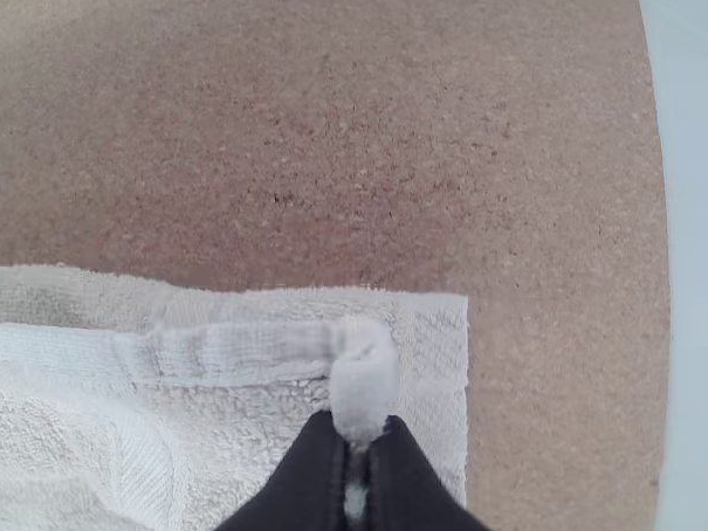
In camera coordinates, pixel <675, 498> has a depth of 0.191 m.
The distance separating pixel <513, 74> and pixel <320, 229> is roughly 0.084 m.
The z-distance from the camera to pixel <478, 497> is 0.193 m.
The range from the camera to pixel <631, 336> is 0.195 m.
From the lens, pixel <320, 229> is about 0.202 m away.
